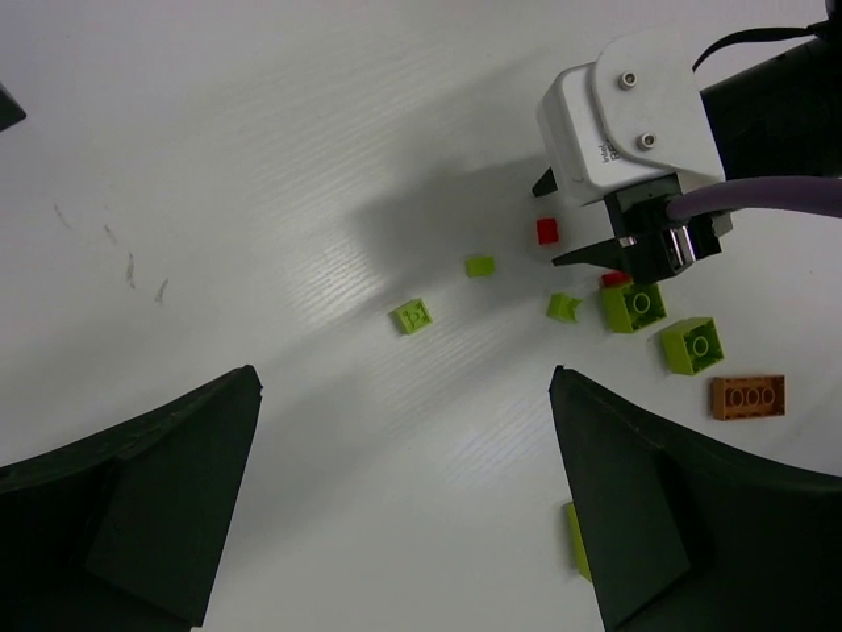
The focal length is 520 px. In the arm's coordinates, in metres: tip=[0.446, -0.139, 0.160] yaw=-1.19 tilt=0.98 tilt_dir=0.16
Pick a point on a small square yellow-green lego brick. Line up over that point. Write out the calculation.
Small square yellow-green lego brick: at (413, 316)
Going straight down, the gripper lands at: (333, 368)
Error right in the image ≈ 0.045 m
Error up in the image ≈ 0.028 m
Image right, in the arm's axes = (cos(yaw), sin(yaw)) = (cos(-1.19), sin(-1.19)) = (0.372, -0.928)
Image up, in the arm's axes = (-sin(yaw), cos(yaw)) = (0.928, 0.372)
Move = error right × image right + error up × image up = 0.045 × (0.372, -0.928) + 0.028 × (0.928, 0.372) = (0.043, -0.031) m
Target = tip + move = (0.446, -0.139) + (0.043, -0.031) = (0.489, -0.170) m
Length of the move = √(0.043² + (-0.031)²) = 0.053 m
Lined up to begin with (within 0.02 m)? 0.053 ≥ 0.02, so no
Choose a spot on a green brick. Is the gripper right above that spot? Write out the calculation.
Green brick: at (691, 342)
Going straight down, the gripper lands at: (333, 368)
Error right in the image ≈ 0.243 m
Error up in the image ≈ 0.013 m
Image right, in the arm's axes = (cos(yaw), sin(yaw)) = (cos(-1.19), sin(-1.19)) = (0.372, -0.928)
Image up, in the arm's axes = (-sin(yaw), cos(yaw)) = (0.928, 0.372)
Move = error right × image right + error up × image up = 0.243 × (0.372, -0.928) + 0.013 × (0.928, 0.372) = (0.102, -0.221) m
Target = tip + move = (0.446, -0.139) + (0.102, -0.221) = (0.548, -0.360) m
Length of the move = √(0.102² + (-0.221)²) = 0.243 m
Lined up (within 0.02 m)? 0.243 ≥ 0.02, so no
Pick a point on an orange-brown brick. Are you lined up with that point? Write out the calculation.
Orange-brown brick: at (738, 398)
Going straight down, the gripper lands at: (333, 368)
Error right in the image ≈ 0.302 m
Error up in the image ≈ -0.028 m
Image right, in the arm's axes = (cos(yaw), sin(yaw)) = (cos(-1.19), sin(-1.19)) = (0.372, -0.928)
Image up, in the arm's axes = (-sin(yaw), cos(yaw)) = (0.928, 0.372)
Move = error right × image right + error up × image up = 0.302 × (0.372, -0.928) + (-0.028) × (0.928, 0.372) = (0.086, -0.291) m
Target = tip + move = (0.446, -0.139) + (0.086, -0.291) = (0.532, -0.430) m
Length of the move = √(0.086² + (-0.291)²) = 0.303 m
Lined up (within 0.02 m)? 0.303 ≥ 0.02, so no
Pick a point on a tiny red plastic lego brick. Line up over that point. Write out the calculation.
Tiny red plastic lego brick: at (547, 227)
Going straight down, the gripper lands at: (333, 368)
Error right in the image ≈ 0.136 m
Error up in the image ≈ 0.088 m
Image right, in the arm's axes = (cos(yaw), sin(yaw)) = (cos(-1.19), sin(-1.19)) = (0.372, -0.928)
Image up, in the arm's axes = (-sin(yaw), cos(yaw)) = (0.928, 0.372)
Move = error right × image right + error up × image up = 0.136 × (0.372, -0.928) + 0.088 × (0.928, 0.372) = (0.132, -0.093) m
Target = tip + move = (0.446, -0.139) + (0.132, -0.093) = (0.578, -0.232) m
Length of the move = √(0.132² + (-0.093)²) = 0.161 m
Lined up to begin with (within 0.02 m)? 0.161 ≥ 0.02, so no
